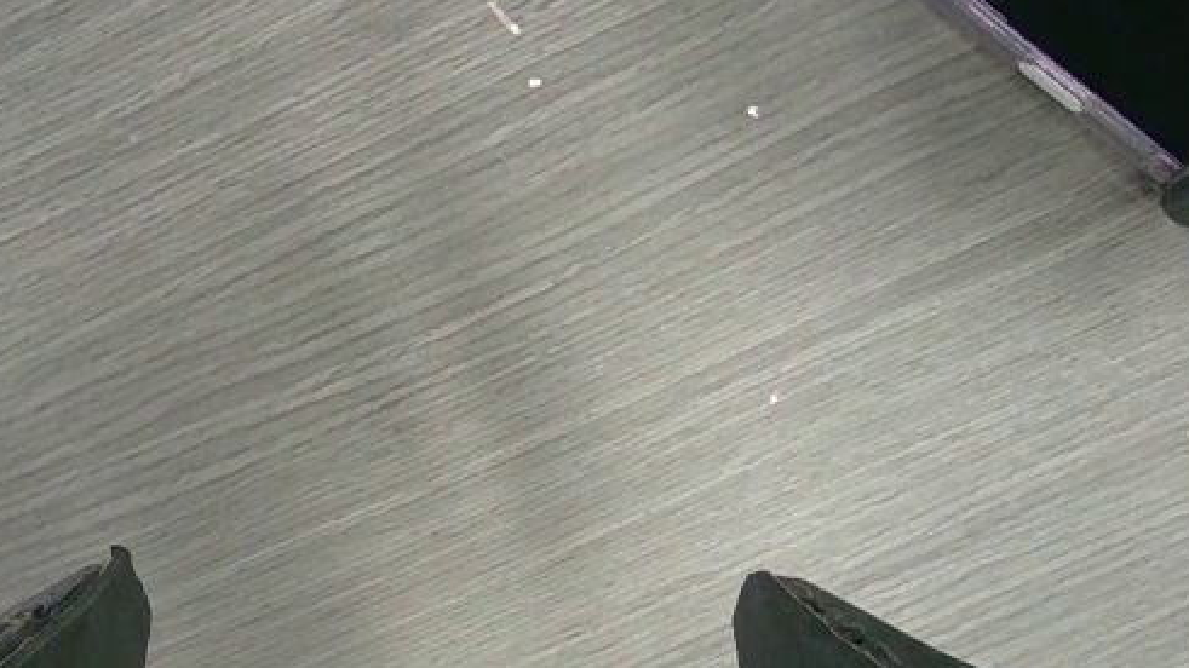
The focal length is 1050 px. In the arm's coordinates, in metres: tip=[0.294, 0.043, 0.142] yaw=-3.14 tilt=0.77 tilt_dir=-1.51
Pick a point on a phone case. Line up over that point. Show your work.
Phone case: at (1156, 175)
Going straight down, the gripper lands at: (481, 480)
Gap right in the image ≈ 0.170 m
Gap up in the image ≈ 0.079 m
Image right, in the arm's axes = (cos(yaw), sin(yaw)) = (cos(-3.14), sin(-3.14)) = (-1.000, -0.002)
Image up, in the arm's axes = (-sin(yaw), cos(yaw)) = (0.002, -1.000)
Move = gap right * image right + gap up * image up = 0.170 * (-1.000, -0.002) + 0.079 * (0.002, -1.000) = (-0.170, -0.079) m
Target = tip + move = (0.294, 0.043) + (-0.170, -0.079) = (0.124, -0.036) m
Distance to move = sqrt((-0.170)^2 + (-0.079)^2) = 0.187 m
Lined up before moving (within 0.02 m)? 0.187 >= 0.02, so no
